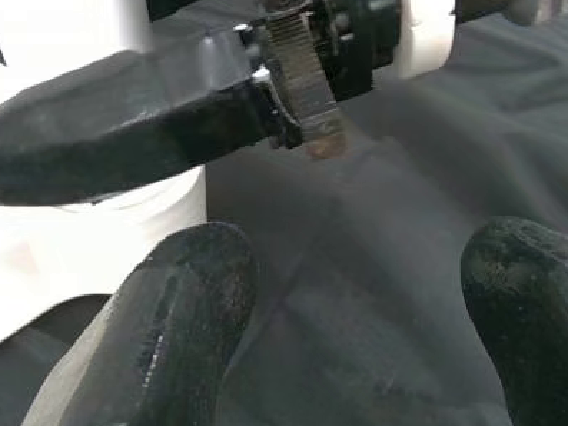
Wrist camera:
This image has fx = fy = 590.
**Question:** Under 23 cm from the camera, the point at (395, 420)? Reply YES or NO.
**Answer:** YES

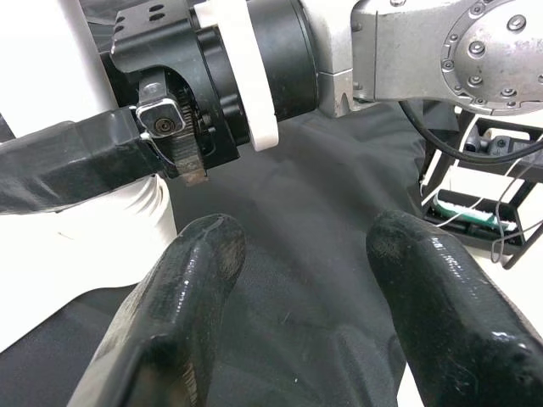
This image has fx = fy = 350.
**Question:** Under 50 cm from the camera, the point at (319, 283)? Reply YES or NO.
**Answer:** YES

